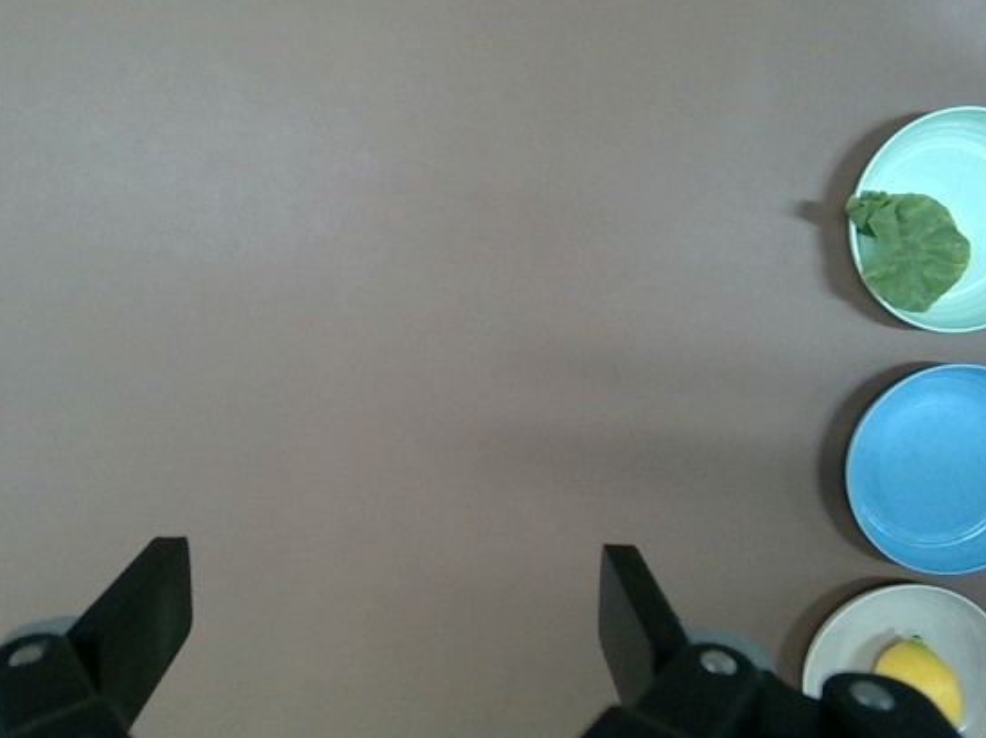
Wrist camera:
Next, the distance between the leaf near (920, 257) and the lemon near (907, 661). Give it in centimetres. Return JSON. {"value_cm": 37.4}
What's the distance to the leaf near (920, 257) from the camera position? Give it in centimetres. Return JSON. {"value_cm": 62.0}
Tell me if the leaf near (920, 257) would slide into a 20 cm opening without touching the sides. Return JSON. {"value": true}
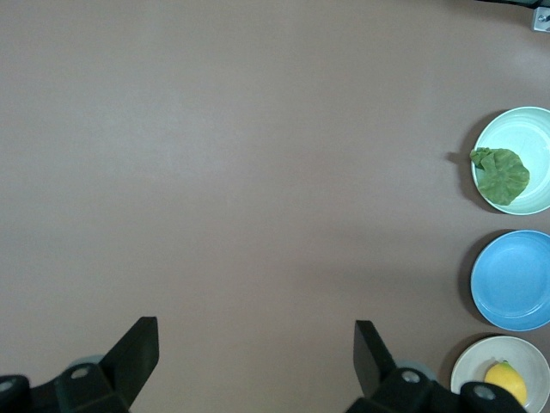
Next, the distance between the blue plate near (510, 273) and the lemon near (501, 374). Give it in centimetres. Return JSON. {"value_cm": 19.7}
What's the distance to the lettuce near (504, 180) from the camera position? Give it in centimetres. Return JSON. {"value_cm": 62.0}
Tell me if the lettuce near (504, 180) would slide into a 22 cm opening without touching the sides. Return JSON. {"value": true}
